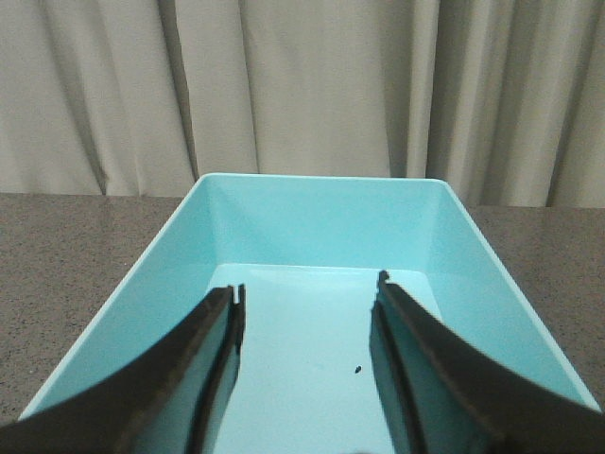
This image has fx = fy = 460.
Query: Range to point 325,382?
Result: 33.9 cm
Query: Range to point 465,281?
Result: 35.7 cm
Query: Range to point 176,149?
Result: 61.9 cm
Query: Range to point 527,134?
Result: 62.6 cm
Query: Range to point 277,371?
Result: 34.9 cm
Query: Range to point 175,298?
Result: 36.1 cm
